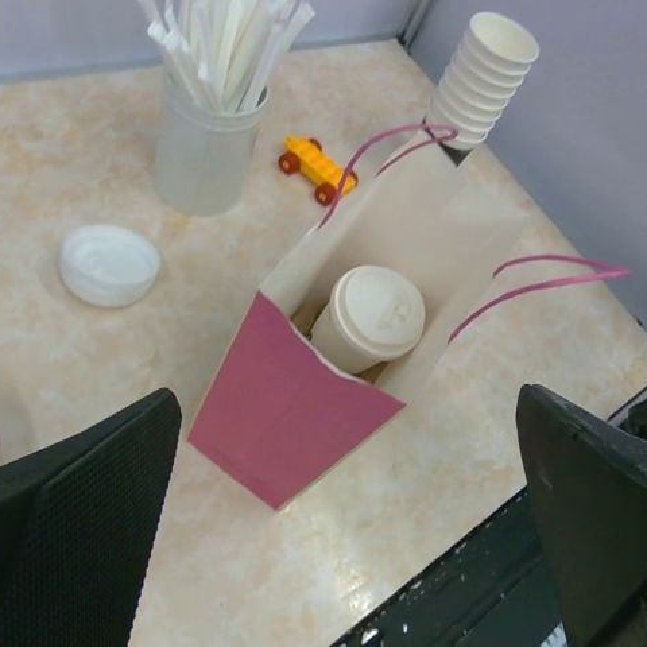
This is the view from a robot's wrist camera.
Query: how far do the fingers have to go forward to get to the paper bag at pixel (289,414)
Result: 4.9 in
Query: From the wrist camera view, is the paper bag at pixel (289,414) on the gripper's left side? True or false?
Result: true
